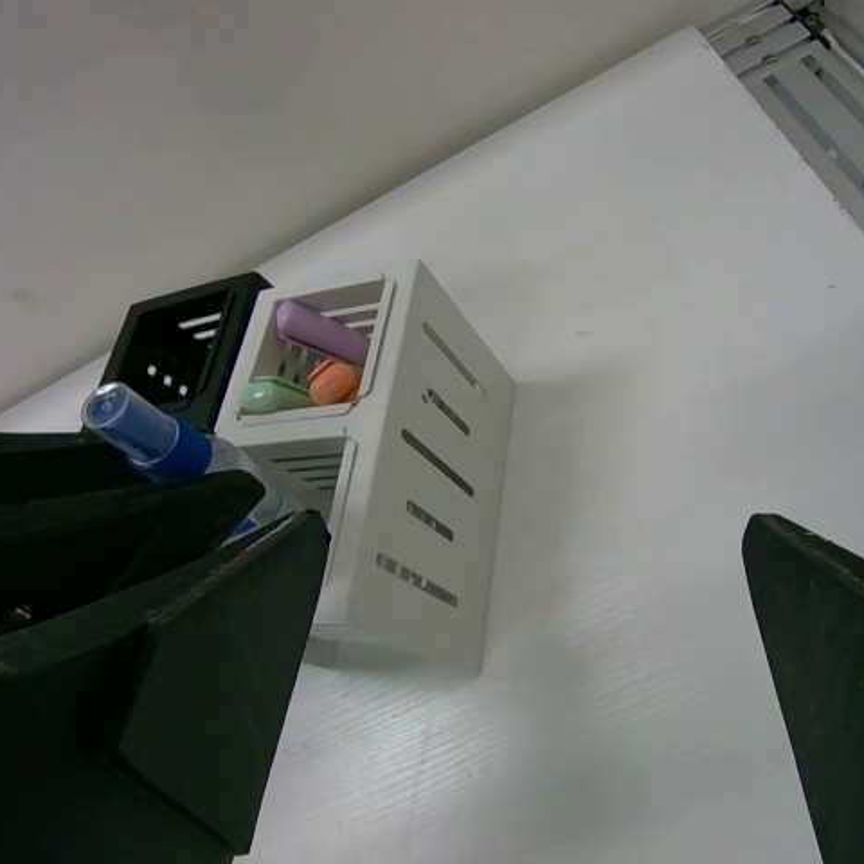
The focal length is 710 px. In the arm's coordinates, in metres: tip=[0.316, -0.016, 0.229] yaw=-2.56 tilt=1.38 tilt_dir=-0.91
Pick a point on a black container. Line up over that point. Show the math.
Black container: pixel (179, 342)
Spot straight below the gripper: (718, 693)
Error right in the picture ~ -0.303 m
Error up in the picture ~ 0.218 m
Picture right, in the arm's axes = (cos(yaw), sin(yaw)) = (cos(-2.56), sin(-2.56)) = (-0.836, -0.549)
Picture up, in the arm's axes = (-sin(yaw), cos(yaw)) = (0.549, -0.836)
Move = error right * picture right + error up * picture up = -0.303 * (-0.836, -0.549) + 0.218 * (0.549, -0.836) = (0.373, -0.016) m
New position = tip + move = (0.316, -0.016) + (0.373, -0.016) = (0.689, -0.032) m
Length of the move = sqrt(0.373**2 + (-0.016)**2) = 0.373 m
Lined up before moving (within 0.02 m)? 0.373 >= 0.02, so no
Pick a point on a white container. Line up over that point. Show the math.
White container: pixel (402, 467)
Spot straight below the gripper: (718, 693)
Error right in the picture ~ -0.115 m
Error up in the picture ~ 0.090 m
Picture right, in the arm's axes = (cos(yaw), sin(yaw)) = (cos(-2.56), sin(-2.56)) = (-0.836, -0.549)
Picture up, in the arm's axes = (-sin(yaw), cos(yaw)) = (0.549, -0.836)
Move = error right * picture right + error up * picture up = -0.115 * (-0.836, -0.549) + 0.090 * (0.549, -0.836) = (0.146, -0.012) m
New position = tip + move = (0.316, -0.016) + (0.146, -0.012) = (0.462, -0.028) m
Length of the move = sqrt(0.146**2 + (-0.012)**2) = 0.146 m
Lined up before moving (within 0.02 m)? 0.146 >= 0.02, so no
